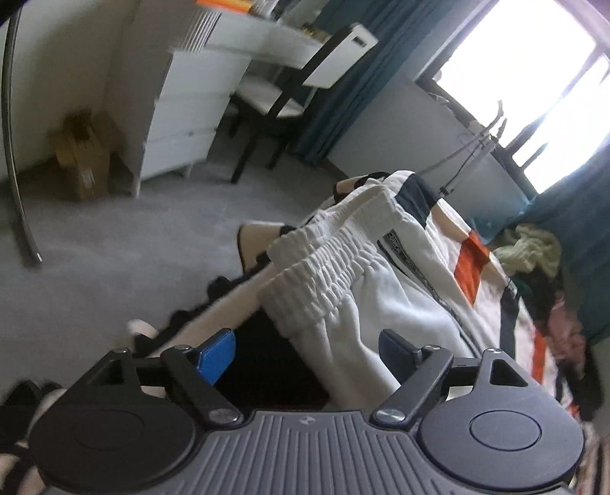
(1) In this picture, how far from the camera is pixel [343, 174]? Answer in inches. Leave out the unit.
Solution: 76
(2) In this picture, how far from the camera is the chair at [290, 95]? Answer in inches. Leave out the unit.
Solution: 41
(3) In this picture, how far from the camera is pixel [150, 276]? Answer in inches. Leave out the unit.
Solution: 34
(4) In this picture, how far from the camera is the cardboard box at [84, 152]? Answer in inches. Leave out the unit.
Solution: 29
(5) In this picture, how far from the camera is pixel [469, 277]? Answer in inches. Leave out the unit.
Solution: 22
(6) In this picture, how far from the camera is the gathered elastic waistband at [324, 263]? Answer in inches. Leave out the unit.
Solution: 9
